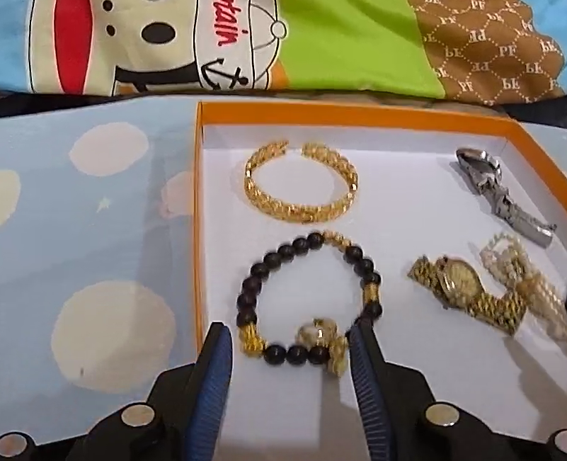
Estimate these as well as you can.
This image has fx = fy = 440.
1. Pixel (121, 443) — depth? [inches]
Roughly 2.7 inches.
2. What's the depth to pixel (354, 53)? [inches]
Roughly 13.9 inches.
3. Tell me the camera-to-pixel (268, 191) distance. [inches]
Roughly 8.5 inches.
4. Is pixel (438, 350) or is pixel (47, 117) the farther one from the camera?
Pixel (47, 117).
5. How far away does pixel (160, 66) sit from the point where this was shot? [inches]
Roughly 11.8 inches.
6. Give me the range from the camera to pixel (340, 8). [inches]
Roughly 13.8 inches.
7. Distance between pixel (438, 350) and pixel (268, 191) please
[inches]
Roughly 4.4 inches.
